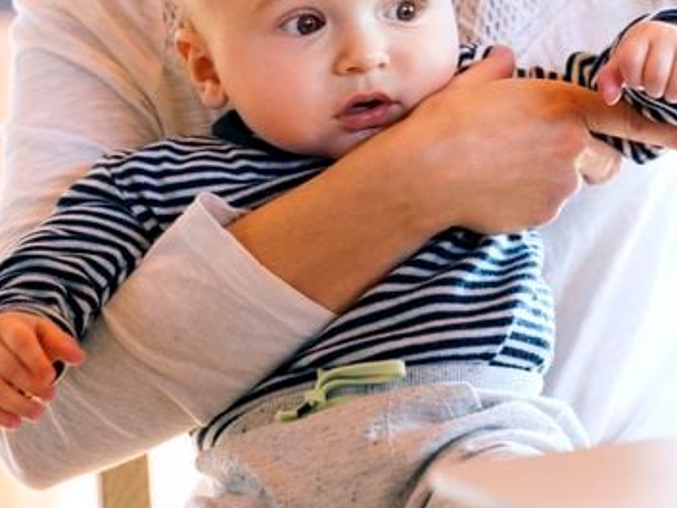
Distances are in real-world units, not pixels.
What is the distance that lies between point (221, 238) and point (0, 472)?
240cm

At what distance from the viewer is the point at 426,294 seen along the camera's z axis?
1254 millimetres

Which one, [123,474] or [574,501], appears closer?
[574,501]

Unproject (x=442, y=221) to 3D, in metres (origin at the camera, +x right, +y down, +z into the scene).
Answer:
(0.06, -0.02, 1.24)

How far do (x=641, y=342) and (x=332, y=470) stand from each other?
387 millimetres

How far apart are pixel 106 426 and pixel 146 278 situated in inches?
6.0

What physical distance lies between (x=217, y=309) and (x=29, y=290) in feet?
0.38

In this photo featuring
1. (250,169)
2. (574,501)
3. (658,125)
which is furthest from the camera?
(250,169)

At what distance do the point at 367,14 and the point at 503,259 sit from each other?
18 centimetres

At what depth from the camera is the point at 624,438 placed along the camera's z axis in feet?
4.90

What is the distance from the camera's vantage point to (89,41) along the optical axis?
5.05ft

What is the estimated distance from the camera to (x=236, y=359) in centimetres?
127

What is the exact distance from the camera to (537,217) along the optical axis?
1.24m

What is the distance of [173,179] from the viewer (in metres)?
1.35

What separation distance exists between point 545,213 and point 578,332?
0.27 metres

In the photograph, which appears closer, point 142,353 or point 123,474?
point 142,353

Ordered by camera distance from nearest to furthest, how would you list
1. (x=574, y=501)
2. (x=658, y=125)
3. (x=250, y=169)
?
(x=574, y=501), (x=658, y=125), (x=250, y=169)

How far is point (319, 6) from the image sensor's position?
1.30 m

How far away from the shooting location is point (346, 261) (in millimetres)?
1240

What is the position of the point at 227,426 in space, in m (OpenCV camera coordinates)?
(-0.07, 0.11, 1.32)

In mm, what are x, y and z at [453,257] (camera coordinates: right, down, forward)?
(72, 2, 1285)

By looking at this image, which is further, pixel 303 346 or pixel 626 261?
pixel 626 261

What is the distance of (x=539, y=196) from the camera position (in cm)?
123
